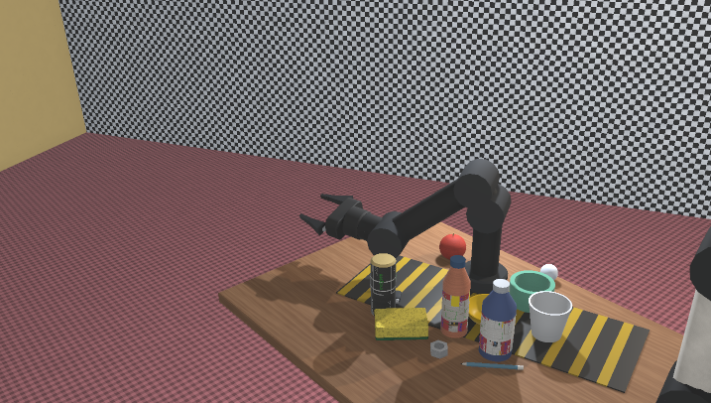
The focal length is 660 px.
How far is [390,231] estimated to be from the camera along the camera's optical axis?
143.7 centimetres

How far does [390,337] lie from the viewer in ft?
4.368

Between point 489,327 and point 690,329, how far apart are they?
0.396 metres

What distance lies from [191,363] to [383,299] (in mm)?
1528

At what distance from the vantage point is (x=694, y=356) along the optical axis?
35.99 inches

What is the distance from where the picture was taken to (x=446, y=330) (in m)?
1.335

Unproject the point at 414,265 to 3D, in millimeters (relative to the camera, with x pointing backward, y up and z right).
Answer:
(-1593, -154, 143)

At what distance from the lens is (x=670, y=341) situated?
1314 mm

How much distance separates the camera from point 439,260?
1.617m

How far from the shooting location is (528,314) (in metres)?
1.404

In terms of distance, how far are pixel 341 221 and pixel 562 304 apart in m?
0.513

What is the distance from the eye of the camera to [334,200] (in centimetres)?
160.7

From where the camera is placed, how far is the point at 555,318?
4.188ft

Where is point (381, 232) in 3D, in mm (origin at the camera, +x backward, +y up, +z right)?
(-1446, -68, 56)

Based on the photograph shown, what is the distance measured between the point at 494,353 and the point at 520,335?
105 mm

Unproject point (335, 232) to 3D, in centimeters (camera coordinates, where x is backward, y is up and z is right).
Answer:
(-151.5, -7.2, -4.5)
